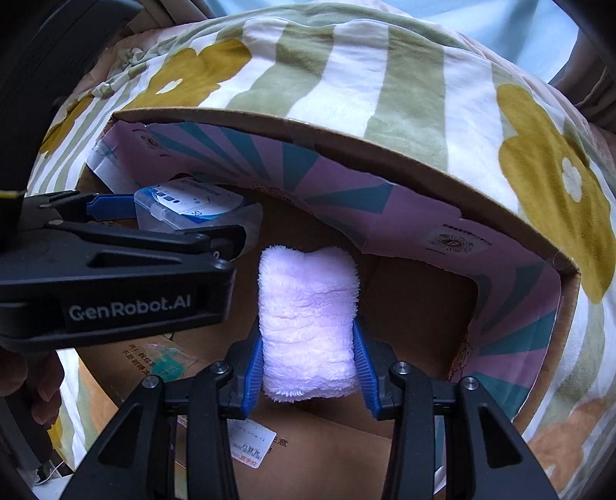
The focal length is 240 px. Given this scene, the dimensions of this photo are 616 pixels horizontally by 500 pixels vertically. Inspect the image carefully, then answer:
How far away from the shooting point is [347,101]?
18.7cm

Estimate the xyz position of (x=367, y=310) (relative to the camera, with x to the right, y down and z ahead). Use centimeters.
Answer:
(4.0, 3.4, 14.7)

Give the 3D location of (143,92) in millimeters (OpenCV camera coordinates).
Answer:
(-281, -289, 260)

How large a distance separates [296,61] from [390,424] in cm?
37.1

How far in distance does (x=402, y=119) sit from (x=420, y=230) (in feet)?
0.488

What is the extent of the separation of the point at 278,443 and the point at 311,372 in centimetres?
5.9

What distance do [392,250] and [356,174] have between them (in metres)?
0.065

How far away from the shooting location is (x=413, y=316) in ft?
0.469

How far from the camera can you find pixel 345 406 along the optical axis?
13.9 cm

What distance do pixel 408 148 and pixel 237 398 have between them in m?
0.198

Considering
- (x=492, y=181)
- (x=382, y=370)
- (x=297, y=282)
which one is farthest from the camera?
(x=492, y=181)

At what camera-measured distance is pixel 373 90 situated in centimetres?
19.2

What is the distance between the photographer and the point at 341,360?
9.6 cm

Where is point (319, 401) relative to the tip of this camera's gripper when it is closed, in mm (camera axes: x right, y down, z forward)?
(9, 63, 14)

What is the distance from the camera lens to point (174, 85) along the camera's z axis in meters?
0.238

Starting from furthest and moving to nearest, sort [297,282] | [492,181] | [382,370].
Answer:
[492,181] > [297,282] > [382,370]

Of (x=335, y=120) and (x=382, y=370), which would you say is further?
(x=335, y=120)

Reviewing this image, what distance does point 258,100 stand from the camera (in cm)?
18.9

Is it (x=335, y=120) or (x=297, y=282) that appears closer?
(x=297, y=282)

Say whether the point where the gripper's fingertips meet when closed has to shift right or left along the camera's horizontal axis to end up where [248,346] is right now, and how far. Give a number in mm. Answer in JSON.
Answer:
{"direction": "left", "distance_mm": 24}

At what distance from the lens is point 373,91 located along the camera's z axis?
0.192 metres

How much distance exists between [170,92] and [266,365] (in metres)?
0.357

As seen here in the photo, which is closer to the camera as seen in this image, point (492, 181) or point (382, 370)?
point (382, 370)

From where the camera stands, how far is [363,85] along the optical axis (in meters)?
0.194

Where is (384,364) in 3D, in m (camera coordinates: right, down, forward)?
(0.029, 0.039, 0.076)

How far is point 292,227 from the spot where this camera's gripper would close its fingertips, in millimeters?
69

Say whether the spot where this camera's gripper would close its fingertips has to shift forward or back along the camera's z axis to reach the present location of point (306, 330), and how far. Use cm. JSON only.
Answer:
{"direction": "back", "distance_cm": 3.0}
